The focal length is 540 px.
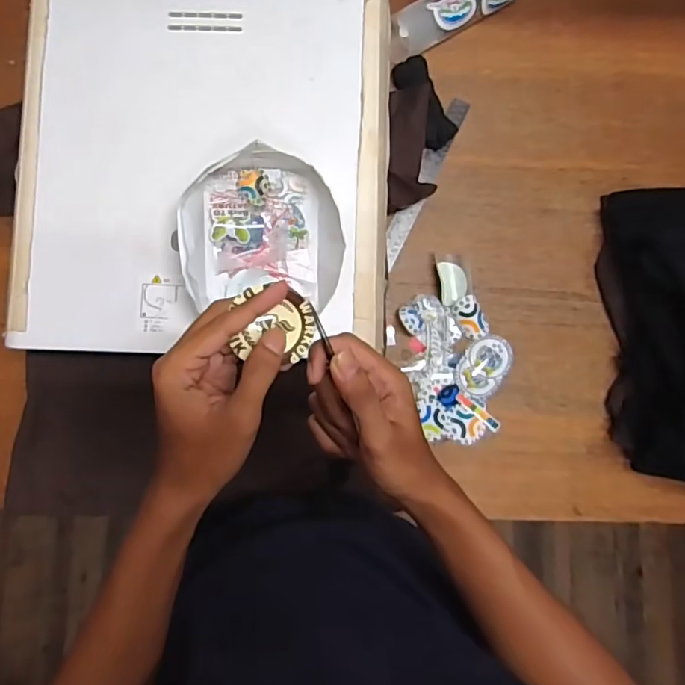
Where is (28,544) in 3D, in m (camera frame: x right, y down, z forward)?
(-0.841, 0.537, 1.393)

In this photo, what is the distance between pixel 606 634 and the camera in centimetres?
161.3

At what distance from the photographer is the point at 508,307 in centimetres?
76.1

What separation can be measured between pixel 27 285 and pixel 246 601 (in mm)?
381

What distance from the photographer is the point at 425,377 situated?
745 mm

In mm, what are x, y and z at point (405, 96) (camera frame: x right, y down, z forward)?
(82, -333, 712)

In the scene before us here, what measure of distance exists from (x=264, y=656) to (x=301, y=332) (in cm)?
21.1

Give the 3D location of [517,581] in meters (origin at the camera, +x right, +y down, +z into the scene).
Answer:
(0.117, 0.163, 0.412)

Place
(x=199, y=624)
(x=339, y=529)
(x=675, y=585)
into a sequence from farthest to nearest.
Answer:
(x=675, y=585) → (x=339, y=529) → (x=199, y=624)

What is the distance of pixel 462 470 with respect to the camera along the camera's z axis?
2.469ft

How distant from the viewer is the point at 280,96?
563mm

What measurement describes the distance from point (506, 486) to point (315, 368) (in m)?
0.479

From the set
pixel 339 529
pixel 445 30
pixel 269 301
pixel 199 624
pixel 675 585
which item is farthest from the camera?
pixel 675 585

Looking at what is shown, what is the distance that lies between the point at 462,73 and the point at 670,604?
4.993 ft

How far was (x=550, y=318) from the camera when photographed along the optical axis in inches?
30.38

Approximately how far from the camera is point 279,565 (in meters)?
0.457

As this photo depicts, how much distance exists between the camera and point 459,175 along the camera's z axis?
0.756 m

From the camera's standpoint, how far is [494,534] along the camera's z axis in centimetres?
41.3

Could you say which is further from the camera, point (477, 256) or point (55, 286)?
point (477, 256)

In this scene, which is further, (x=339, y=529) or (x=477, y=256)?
(x=477, y=256)

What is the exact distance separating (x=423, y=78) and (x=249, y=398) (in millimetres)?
600

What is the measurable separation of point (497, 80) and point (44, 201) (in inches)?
25.10

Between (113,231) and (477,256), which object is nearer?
(113,231)
